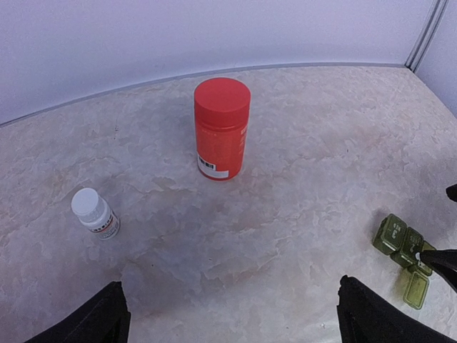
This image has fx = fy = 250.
Could you tell me the width of the orange-red bottle at <223, 98>? Report lengths in cm.
The span of the orange-red bottle at <223, 98> from edge to edge is 4.8 centimeters.
What's the length of the vector from the small white bottle at <91, 209> to the orange-red bottle at <223, 98>? Report lengths in cm.
The vector from the small white bottle at <91, 209> to the orange-red bottle at <223, 98> has a length of 15.3 centimeters.
